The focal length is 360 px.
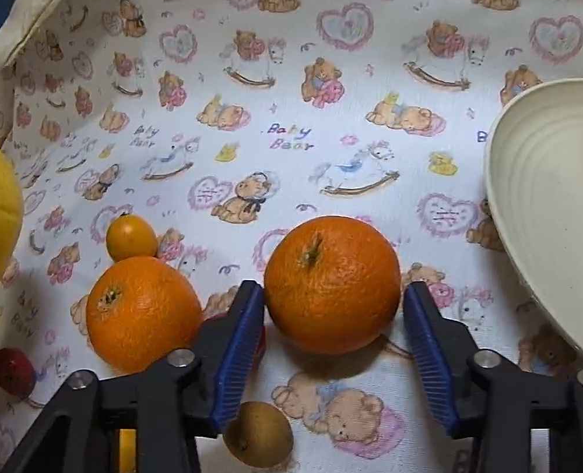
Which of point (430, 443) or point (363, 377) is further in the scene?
point (363, 377)

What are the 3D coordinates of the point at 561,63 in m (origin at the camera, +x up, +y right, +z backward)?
(0.101, 0.161, -0.151)

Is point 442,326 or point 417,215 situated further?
point 417,215

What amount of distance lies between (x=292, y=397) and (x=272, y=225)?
0.281ft

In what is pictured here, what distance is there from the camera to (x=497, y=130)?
142 millimetres

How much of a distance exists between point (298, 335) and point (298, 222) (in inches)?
2.82

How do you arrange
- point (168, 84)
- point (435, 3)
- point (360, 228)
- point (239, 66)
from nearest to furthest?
point (360, 228)
point (435, 3)
point (239, 66)
point (168, 84)

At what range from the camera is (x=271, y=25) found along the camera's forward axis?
0.206 metres

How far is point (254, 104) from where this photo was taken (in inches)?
9.65

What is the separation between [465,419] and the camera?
6.2 centimetres

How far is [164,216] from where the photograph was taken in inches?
8.03

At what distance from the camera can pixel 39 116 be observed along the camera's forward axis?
0.347 metres

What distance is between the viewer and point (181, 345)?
5.05 inches

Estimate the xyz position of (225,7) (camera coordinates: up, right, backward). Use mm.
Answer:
(151, -49, -203)

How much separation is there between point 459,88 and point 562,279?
13.6 centimetres

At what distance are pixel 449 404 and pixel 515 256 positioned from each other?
0.062m

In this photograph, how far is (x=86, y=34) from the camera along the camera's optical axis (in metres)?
0.252

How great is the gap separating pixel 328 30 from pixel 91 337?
0.693 ft

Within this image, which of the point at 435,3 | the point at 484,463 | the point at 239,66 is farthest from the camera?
the point at 239,66

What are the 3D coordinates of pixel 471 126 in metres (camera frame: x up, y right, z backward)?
(0.064, 0.106, -0.185)

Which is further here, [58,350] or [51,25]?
[51,25]

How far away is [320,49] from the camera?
8.22 inches

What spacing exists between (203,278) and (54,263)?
0.416ft
